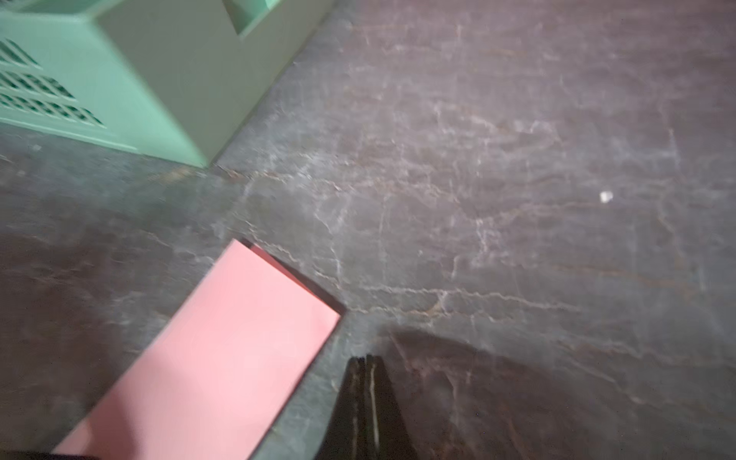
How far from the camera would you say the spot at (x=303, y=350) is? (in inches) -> 4.7
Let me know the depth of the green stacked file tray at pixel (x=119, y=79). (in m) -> 0.137
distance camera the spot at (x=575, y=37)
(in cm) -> 21.3
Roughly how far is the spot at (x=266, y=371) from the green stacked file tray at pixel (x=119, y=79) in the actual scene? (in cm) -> 16.0
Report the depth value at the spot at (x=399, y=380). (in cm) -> 10.9
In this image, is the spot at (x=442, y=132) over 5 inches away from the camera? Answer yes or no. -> Yes
